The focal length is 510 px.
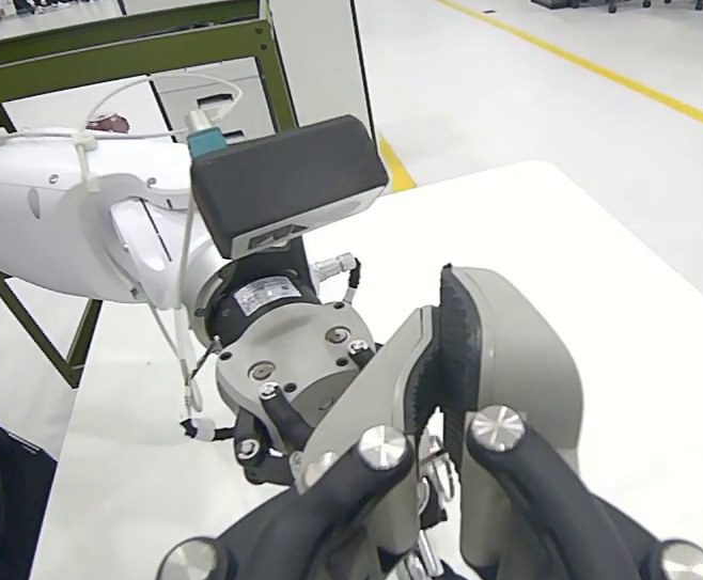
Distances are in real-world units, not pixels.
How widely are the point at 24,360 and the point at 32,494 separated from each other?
0.987 meters

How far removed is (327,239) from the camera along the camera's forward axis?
66.2 centimetres

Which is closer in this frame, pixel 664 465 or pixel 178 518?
pixel 664 465

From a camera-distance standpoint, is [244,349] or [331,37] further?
[331,37]

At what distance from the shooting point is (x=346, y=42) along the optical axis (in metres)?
1.980

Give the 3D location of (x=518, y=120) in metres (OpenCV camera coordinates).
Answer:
(0.807, -0.854, 2.514)

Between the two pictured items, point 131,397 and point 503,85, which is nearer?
point 131,397

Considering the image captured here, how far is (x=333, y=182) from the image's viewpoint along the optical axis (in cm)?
19.8

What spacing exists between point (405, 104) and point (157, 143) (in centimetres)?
281.2

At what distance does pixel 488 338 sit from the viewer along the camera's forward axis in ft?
0.328

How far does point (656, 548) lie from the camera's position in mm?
65

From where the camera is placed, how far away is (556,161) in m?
2.099

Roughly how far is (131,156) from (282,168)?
178mm

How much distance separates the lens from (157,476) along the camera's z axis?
0.431m

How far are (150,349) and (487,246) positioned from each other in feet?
1.210

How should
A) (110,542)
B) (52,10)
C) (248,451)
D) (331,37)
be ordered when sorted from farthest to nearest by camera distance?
(52,10), (331,37), (110,542), (248,451)

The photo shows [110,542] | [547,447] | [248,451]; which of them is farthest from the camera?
[110,542]

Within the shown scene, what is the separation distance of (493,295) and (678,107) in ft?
9.419

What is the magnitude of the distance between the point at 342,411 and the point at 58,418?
1573 mm

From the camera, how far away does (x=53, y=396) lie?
151.4 centimetres

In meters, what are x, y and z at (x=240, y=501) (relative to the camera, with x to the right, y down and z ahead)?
(-0.085, 0.160, 0.397)

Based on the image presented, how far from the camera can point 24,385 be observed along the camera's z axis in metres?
1.575

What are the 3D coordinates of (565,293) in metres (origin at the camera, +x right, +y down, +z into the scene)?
(0.205, 0.005, 0.483)
